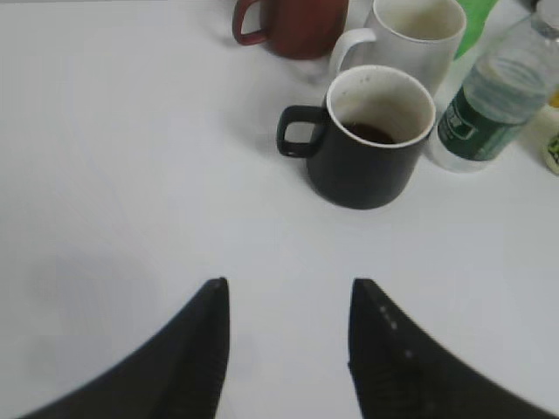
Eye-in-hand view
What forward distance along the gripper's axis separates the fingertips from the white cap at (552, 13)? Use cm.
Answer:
19.2 centimeters.
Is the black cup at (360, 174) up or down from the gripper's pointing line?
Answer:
Down.
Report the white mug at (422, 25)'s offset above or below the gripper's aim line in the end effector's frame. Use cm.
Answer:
Up 7.8 centimeters.
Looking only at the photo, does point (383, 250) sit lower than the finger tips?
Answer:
No.
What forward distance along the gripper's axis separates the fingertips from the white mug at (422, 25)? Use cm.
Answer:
34.4 centimeters.
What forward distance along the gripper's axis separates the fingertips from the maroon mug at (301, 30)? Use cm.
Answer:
35.0 centimeters.
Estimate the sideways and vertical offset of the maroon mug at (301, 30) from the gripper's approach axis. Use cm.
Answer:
Right 1.7 centimeters; up 7.5 centimeters.
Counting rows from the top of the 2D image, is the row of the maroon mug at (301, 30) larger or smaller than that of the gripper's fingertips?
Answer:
Smaller.
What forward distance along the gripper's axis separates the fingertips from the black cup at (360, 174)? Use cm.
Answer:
21.2 centimeters.
